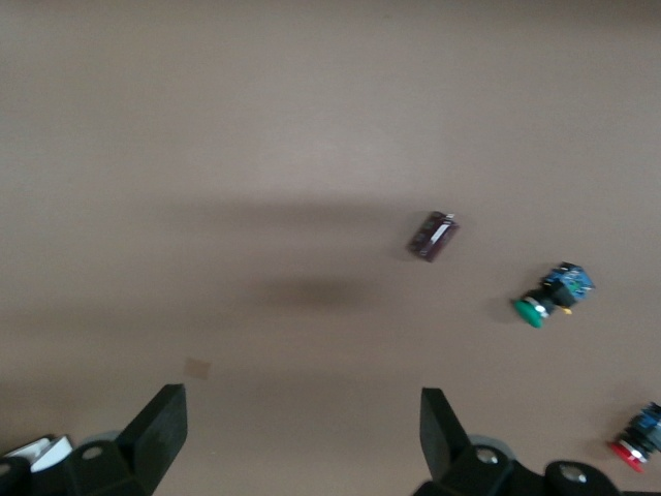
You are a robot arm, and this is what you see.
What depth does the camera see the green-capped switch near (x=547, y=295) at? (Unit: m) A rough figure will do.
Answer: about 0.44 m
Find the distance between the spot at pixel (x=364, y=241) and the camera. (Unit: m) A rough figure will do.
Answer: about 0.45 m
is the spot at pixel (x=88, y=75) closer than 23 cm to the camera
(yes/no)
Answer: no
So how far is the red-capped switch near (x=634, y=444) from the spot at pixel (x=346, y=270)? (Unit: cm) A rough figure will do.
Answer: about 41 cm
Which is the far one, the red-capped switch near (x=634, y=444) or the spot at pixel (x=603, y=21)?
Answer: the red-capped switch near (x=634, y=444)
